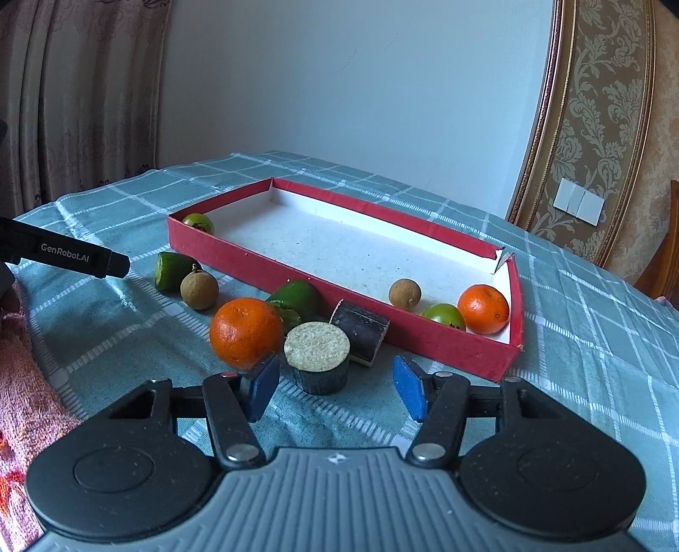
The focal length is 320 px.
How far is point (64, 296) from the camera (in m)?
0.19
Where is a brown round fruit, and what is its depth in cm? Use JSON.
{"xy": [200, 289], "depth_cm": 20.9}
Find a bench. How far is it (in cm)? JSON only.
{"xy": [595, 339], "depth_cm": 27.4}
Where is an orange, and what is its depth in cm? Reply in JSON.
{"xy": [483, 308], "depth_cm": 23.5}
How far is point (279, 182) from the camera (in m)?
0.41
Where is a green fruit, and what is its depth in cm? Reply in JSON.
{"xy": [442, 316], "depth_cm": 21.1}
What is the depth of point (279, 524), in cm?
3.8
